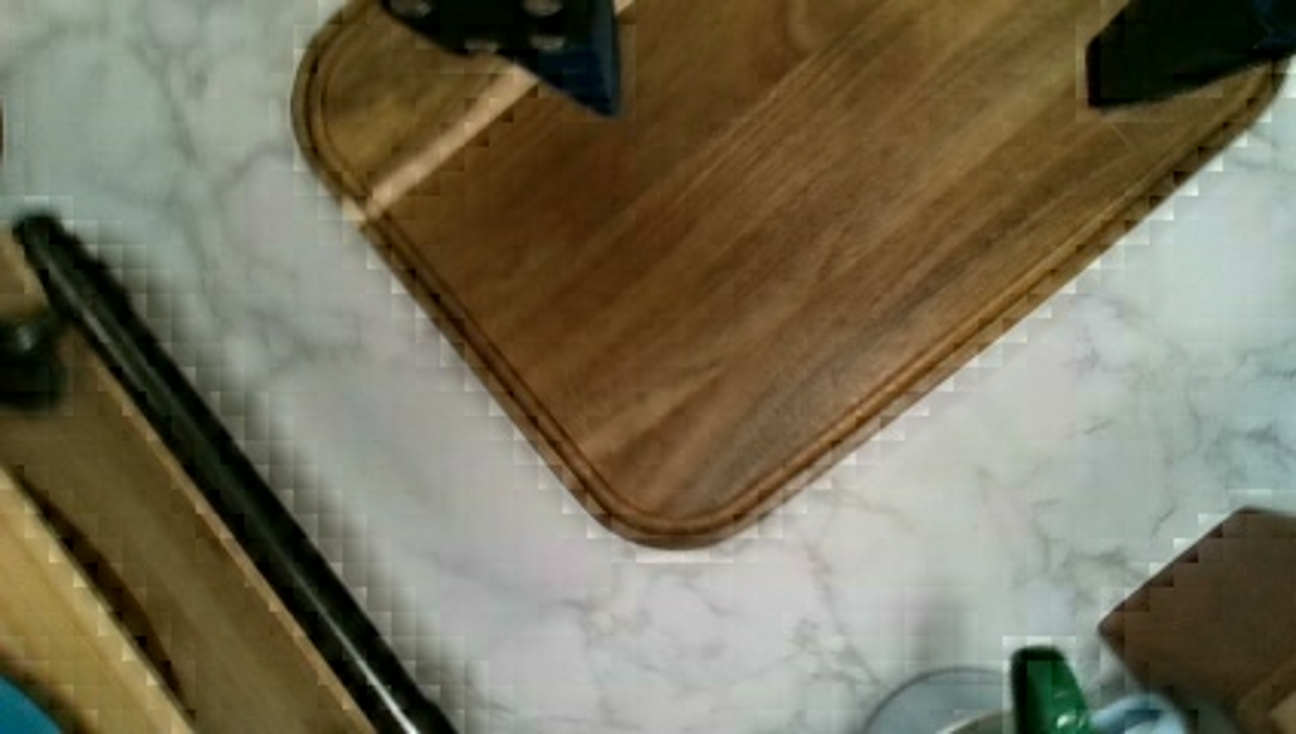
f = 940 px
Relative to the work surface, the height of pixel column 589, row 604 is 0.0 cm.
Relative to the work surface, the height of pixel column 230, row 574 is 3.8 cm.
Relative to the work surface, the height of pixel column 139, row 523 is 7.0 cm.
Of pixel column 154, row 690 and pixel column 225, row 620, pixel column 225, row 620 is lower.
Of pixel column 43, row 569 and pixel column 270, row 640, pixel column 270, row 640 is lower.
